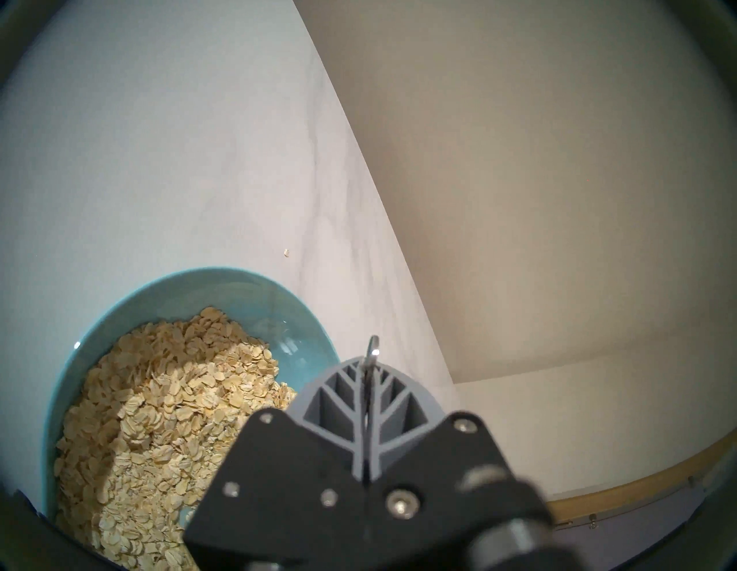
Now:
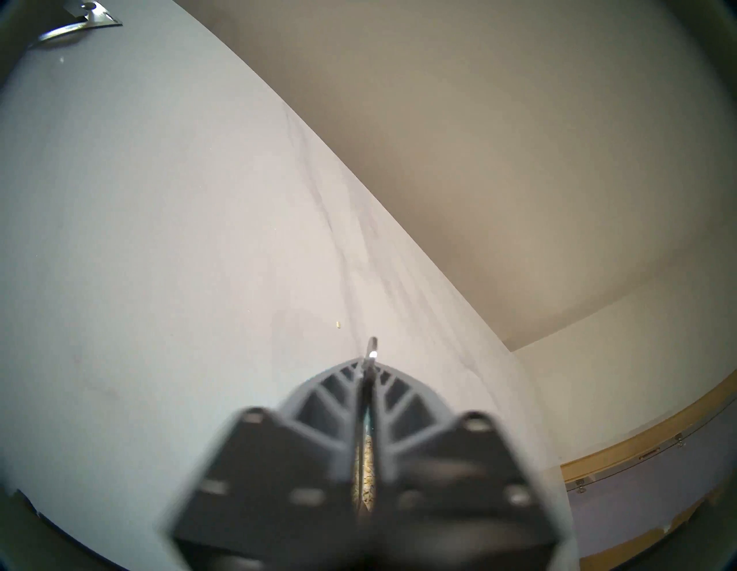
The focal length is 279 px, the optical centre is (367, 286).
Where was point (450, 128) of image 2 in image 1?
[466, 138]
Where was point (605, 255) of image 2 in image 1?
[572, 315]
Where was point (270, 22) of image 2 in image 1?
out of view
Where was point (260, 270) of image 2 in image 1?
[217, 149]
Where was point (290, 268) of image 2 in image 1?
[254, 169]
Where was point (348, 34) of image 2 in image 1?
[400, 12]
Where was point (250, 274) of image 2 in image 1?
[203, 145]
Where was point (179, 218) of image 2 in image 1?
[158, 59]
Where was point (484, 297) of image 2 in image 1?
[445, 319]
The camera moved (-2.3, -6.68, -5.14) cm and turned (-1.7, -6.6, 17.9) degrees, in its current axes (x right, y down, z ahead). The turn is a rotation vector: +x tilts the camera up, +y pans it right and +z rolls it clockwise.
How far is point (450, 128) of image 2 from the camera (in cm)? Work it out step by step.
In image 1: (466, 138)
Lens distortion: too large to triangulate
Depth ≈ 75.4 cm
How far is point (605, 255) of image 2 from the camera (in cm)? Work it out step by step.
In image 1: (572, 315)
Lens distortion: too large to triangulate
Depth ≈ 99.7 cm
